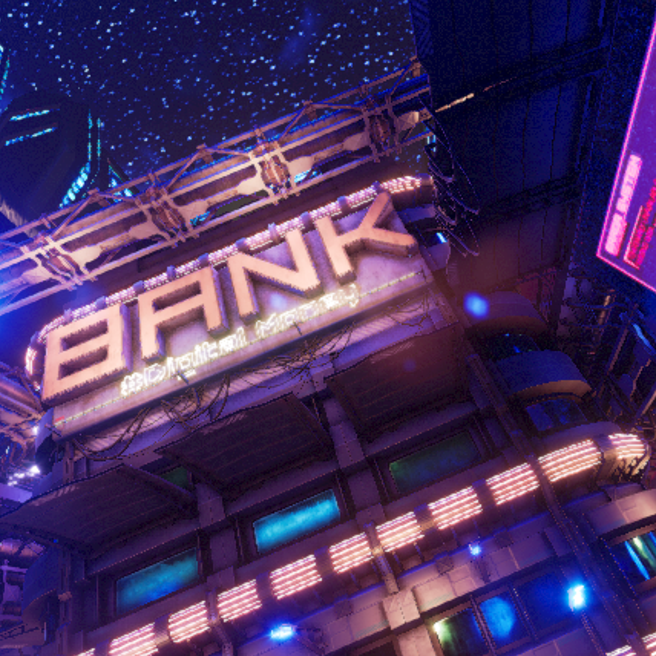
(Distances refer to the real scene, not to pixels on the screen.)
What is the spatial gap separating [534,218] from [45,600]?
20.7 meters

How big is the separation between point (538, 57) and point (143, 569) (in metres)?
19.5

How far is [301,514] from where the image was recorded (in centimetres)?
1697

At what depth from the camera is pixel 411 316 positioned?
1856cm

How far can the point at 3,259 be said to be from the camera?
21434mm

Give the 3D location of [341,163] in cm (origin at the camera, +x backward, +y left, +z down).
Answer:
(-2769, -83, -949)

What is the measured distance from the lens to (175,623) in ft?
48.8

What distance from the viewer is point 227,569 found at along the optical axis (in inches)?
627

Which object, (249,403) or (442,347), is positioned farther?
(249,403)

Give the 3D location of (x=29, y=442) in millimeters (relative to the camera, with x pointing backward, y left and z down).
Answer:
(-32132, 18217, 6938)

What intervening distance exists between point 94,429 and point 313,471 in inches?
348

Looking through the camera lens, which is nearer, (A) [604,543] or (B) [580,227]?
(A) [604,543]

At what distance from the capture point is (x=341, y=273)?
18723mm

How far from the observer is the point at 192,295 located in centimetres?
2114

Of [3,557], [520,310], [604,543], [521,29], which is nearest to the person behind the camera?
[521,29]

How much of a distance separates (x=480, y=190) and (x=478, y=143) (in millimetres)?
1708

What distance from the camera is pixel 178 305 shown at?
20.2m

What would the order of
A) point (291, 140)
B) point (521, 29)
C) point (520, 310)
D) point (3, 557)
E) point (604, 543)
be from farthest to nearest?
point (3, 557) > point (291, 140) > point (520, 310) > point (604, 543) > point (521, 29)

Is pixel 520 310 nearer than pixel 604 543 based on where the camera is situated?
No

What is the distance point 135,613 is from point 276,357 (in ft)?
30.2

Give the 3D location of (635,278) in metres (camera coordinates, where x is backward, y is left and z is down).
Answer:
(-14.44, -9.54, -1.55)

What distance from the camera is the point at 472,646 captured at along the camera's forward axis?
1371 centimetres

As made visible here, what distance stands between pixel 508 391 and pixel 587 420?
389cm
